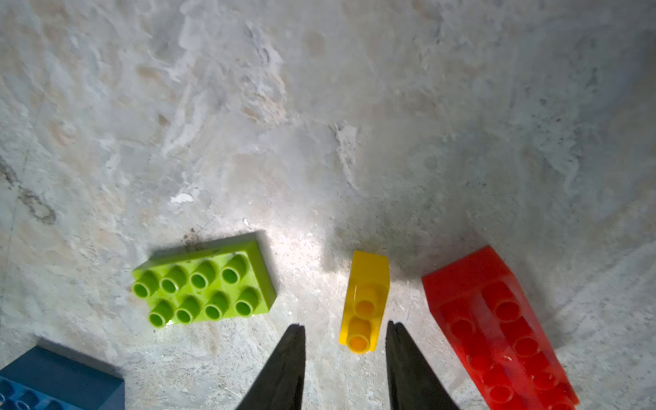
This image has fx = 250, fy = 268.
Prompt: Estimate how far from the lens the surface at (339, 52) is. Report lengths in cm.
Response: 9 centimetres

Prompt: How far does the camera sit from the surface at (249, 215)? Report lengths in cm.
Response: 11 centimetres

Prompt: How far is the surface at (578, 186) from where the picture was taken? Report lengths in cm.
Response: 9 centimetres

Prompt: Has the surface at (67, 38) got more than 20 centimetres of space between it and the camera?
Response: No

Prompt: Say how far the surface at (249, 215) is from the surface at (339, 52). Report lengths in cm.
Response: 7 centimetres

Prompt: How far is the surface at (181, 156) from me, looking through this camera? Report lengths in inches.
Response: 4 inches

